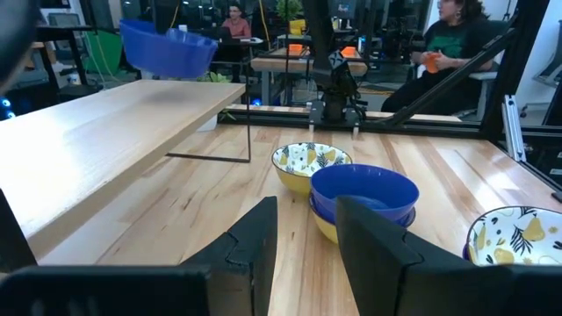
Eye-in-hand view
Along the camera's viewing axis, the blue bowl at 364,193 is 37.6 centimetres out.
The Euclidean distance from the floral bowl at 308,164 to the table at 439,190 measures 21.9 centimetres.
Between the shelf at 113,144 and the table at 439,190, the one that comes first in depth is the shelf.
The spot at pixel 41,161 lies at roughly 21.3 centimetres from the camera.
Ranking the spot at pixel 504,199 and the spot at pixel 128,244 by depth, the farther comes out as the spot at pixel 504,199.
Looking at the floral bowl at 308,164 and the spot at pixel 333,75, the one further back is the spot at pixel 333,75.
